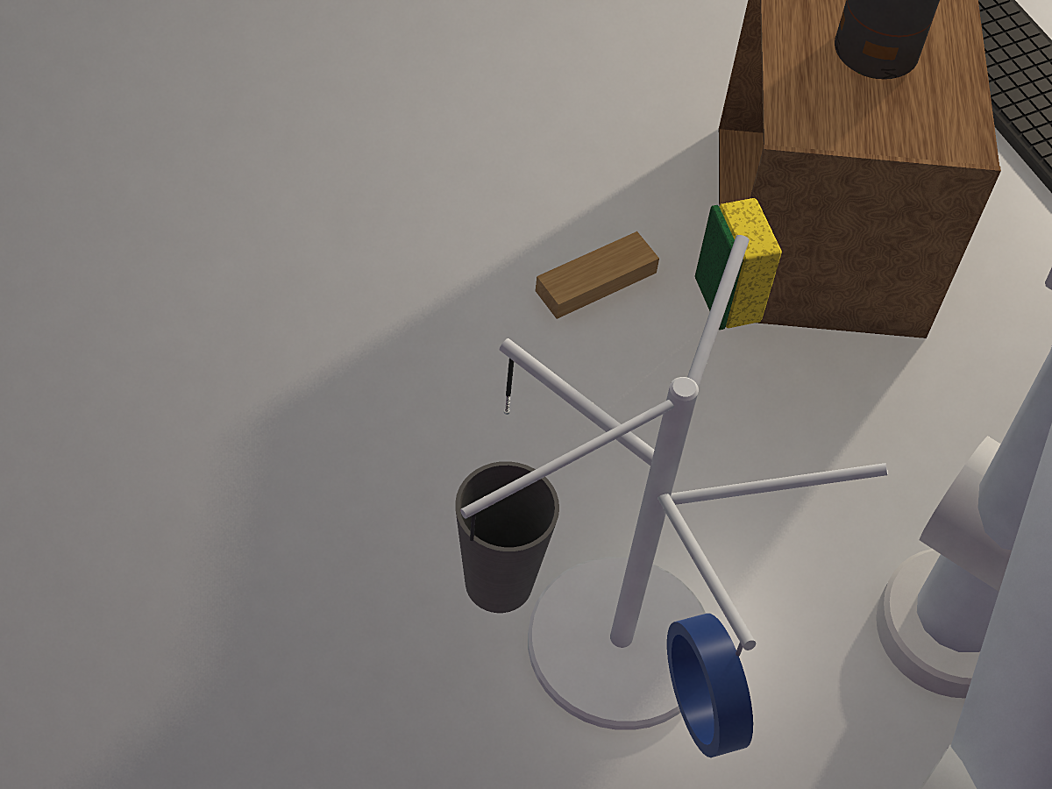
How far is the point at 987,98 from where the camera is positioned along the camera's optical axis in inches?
57.48

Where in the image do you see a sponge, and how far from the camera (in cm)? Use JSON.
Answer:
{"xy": [752, 264], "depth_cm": 121.3}

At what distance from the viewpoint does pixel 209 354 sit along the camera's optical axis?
1547 millimetres

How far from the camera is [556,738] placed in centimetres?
135.5

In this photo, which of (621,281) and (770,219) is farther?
(621,281)

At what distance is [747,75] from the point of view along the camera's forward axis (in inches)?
66.05

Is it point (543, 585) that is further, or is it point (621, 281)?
point (621, 281)

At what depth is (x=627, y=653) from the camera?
4.549 feet

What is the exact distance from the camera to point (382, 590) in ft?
4.661

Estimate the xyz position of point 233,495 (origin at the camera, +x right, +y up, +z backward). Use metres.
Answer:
(-0.258, -0.089, -1.464)

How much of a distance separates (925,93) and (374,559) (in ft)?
2.072

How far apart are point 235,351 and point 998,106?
2.790 feet

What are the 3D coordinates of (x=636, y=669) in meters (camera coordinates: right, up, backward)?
(0.092, -0.228, -1.379)

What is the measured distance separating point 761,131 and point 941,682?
0.638 m

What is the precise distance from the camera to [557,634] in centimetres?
139.2

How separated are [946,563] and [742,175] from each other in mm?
536

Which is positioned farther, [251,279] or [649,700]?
[251,279]

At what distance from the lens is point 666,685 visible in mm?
1372
